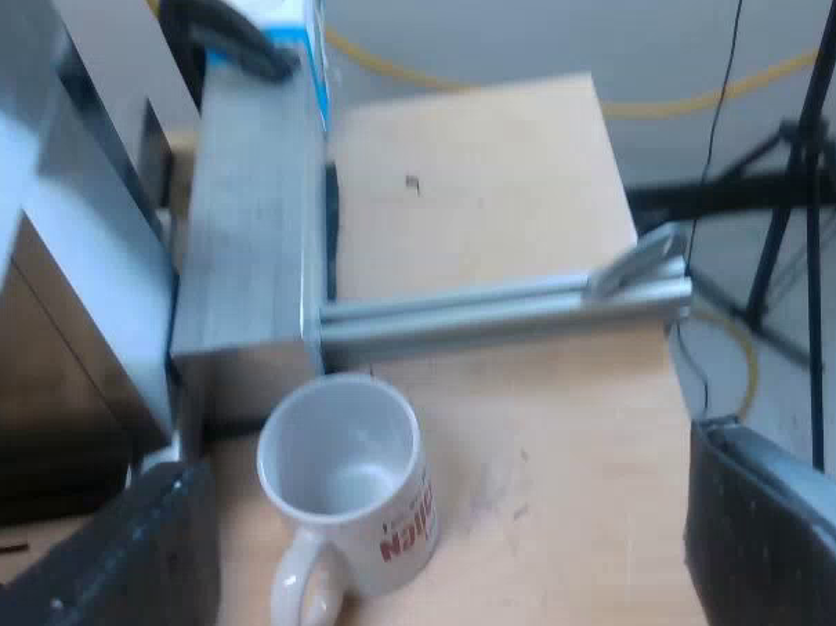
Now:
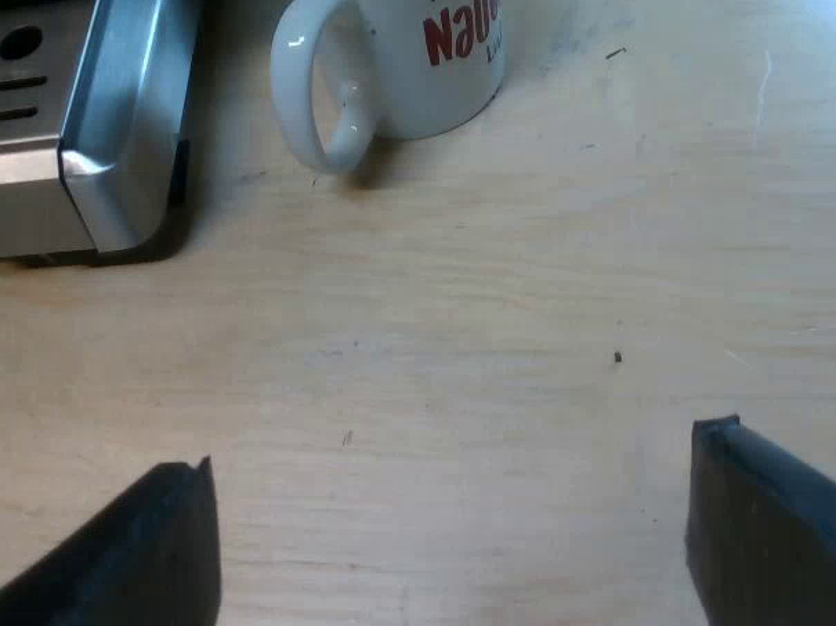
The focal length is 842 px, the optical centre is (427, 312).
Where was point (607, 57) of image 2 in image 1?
[515, 516]
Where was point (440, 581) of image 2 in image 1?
out of view
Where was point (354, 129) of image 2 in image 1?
[324, 606]
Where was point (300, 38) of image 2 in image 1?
[293, 577]
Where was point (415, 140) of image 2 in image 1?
[375, 597]
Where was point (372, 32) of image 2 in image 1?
[343, 552]
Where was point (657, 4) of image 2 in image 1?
[547, 467]
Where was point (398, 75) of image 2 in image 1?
[361, 569]
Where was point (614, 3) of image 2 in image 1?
[516, 465]
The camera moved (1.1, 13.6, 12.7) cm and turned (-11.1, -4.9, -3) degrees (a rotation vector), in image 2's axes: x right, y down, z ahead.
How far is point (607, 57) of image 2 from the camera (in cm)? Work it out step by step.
Same point in image 1: (515, 516)
Lens distortion: small
Corrected for the turn = (515, 516) rotated by (11.1, 4.9, 3) degrees = (579, 357)
Shift in y = 357 − 57 = 300 px
Pixels from centre = 357 − 312 = 45 px
Depth = (focal length × move down − pixels from centre × move ahead) / shift = (842 × 13.6 − 45 × 12.7) / 300 = (11451.2 − 571.5) / 300 = 10879.7 / 300 = 36.3 cm
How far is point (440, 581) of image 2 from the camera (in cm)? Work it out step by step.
Same point in image 1: out of view, so can't triangulate
Depth by eye ≈ 27.0 cm
